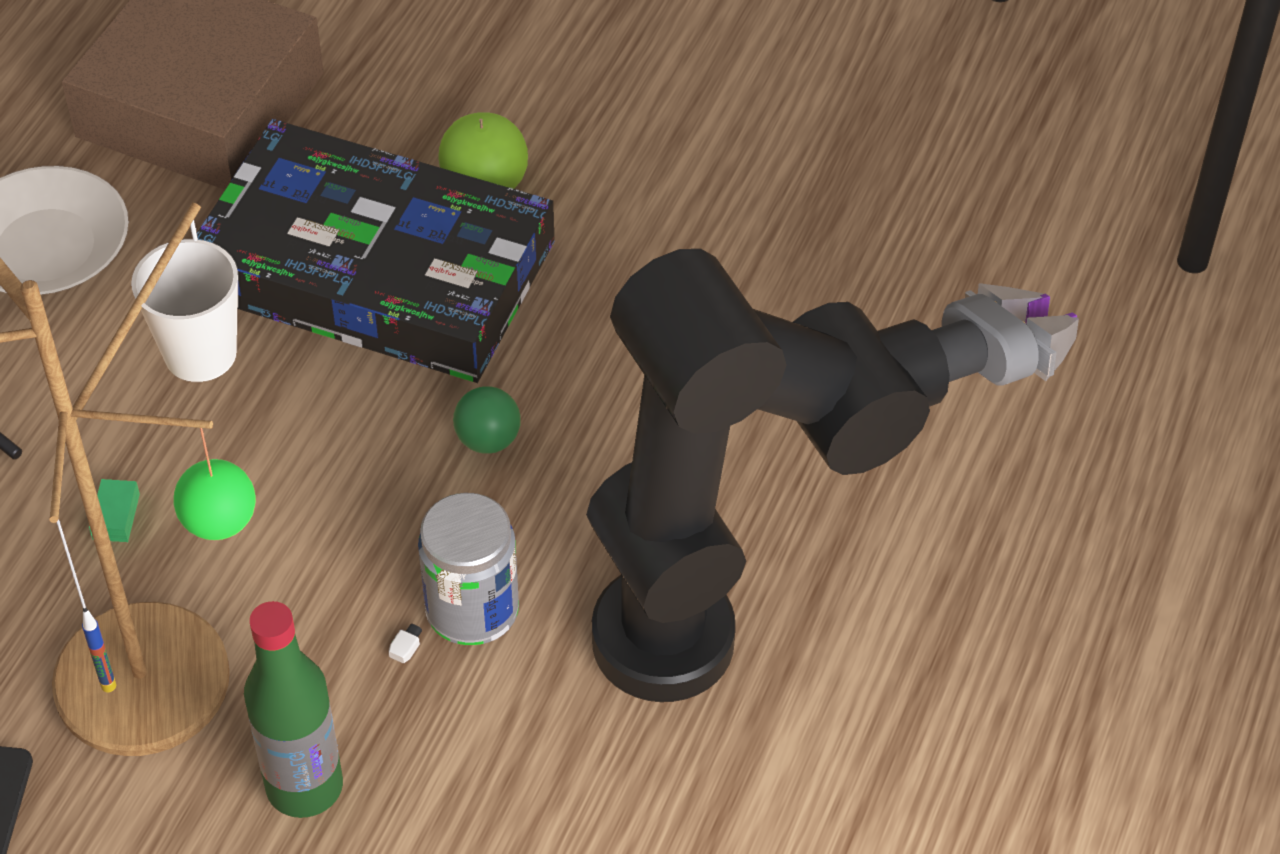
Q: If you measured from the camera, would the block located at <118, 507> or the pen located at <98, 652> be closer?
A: the pen
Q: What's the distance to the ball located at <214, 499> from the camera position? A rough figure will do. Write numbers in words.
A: one hundred seventy-three centimetres
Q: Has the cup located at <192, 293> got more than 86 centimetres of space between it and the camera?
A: yes
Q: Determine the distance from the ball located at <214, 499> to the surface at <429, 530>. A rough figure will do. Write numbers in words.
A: twenty-five centimetres
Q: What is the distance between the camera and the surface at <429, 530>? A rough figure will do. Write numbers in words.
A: one hundred ninety-four centimetres
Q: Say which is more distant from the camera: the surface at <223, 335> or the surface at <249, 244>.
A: the surface at <249, 244>
